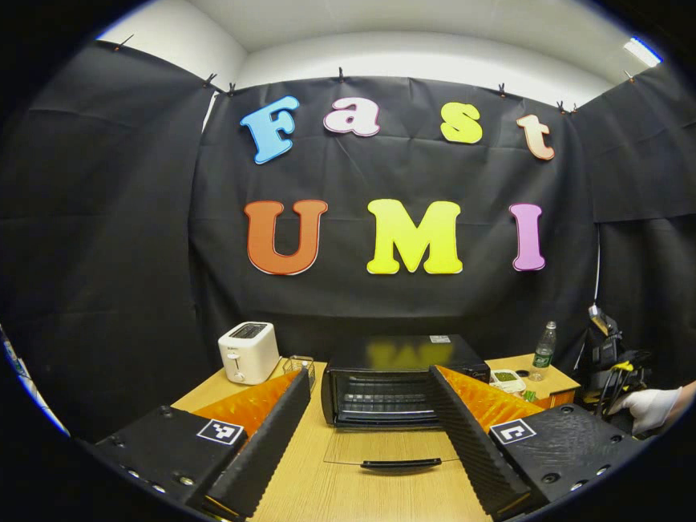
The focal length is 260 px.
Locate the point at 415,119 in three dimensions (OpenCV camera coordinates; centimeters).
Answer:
(23.8, -59.8, 79.0)

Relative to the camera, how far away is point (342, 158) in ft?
2.658

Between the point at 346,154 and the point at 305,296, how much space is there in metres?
0.558

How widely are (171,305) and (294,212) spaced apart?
57.2 centimetres

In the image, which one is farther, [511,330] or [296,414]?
[511,330]

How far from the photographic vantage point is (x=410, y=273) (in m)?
0.789

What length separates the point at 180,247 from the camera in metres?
0.756

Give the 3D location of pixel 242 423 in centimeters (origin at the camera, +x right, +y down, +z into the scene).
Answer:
(-4.5, 7.5, 7.8)

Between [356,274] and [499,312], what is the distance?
0.515 metres

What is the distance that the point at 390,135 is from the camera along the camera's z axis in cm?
80.0

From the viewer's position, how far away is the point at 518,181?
0.747 meters

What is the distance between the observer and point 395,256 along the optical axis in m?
0.802

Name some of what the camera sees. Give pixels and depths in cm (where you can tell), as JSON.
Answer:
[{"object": "black electric oven", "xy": [391, 360], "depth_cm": 44.8}, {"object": "white toaster", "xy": [248, 352], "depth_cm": 56.4}, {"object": "small glass container", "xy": [299, 366]}, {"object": "handle", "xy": [401, 463]}]

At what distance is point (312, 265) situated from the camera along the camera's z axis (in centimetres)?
81.8

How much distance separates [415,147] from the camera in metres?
0.792

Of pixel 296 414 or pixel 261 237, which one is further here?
pixel 261 237

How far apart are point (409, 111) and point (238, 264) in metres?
0.890
